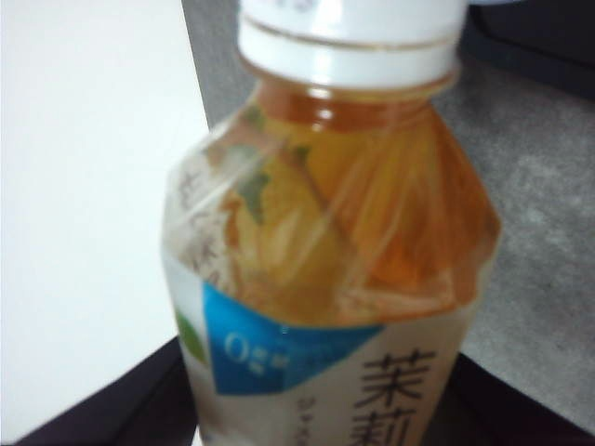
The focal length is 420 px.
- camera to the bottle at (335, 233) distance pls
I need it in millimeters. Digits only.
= 226
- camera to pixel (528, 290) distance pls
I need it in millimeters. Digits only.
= 264
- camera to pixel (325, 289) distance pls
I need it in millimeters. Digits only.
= 186
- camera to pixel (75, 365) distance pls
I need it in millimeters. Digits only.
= 718
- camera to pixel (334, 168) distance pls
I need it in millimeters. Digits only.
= 240
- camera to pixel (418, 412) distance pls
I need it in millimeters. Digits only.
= 81
